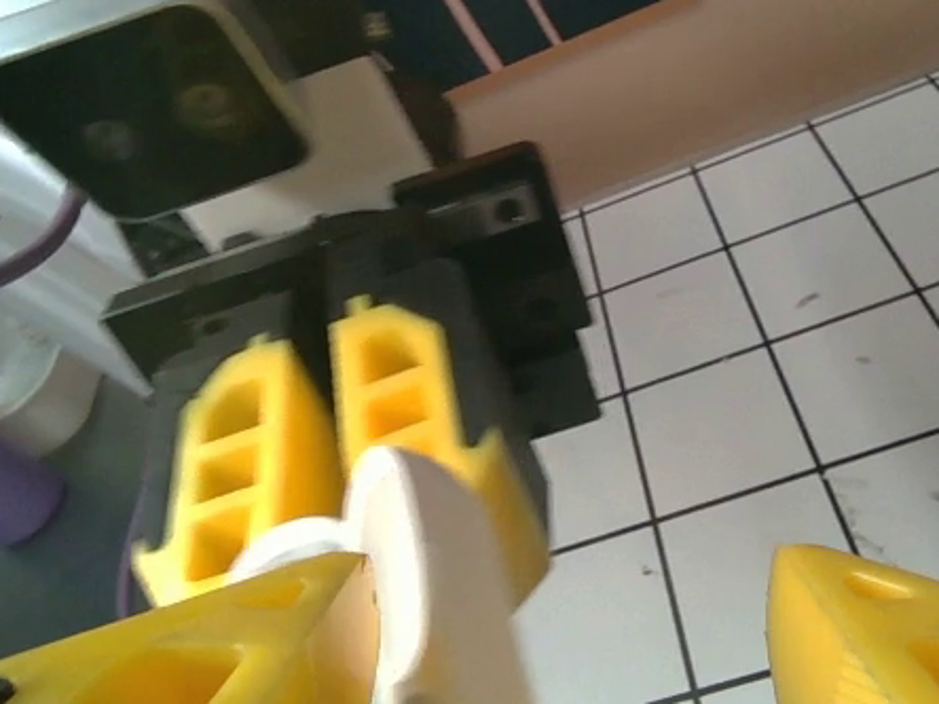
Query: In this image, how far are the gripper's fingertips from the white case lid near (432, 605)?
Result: 1.5cm.
